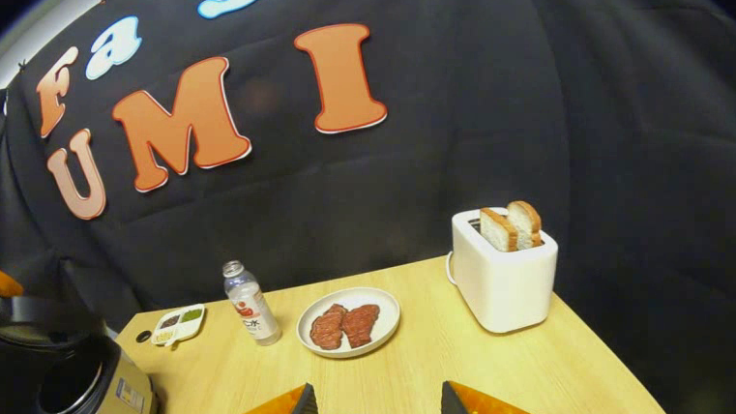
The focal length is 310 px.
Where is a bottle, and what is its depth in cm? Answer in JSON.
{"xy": [242, 289], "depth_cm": 50.9}
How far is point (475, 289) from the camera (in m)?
0.476
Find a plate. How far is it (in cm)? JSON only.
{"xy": [354, 296], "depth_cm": 62.7}
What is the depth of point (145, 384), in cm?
37.9
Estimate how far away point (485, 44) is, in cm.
54.7
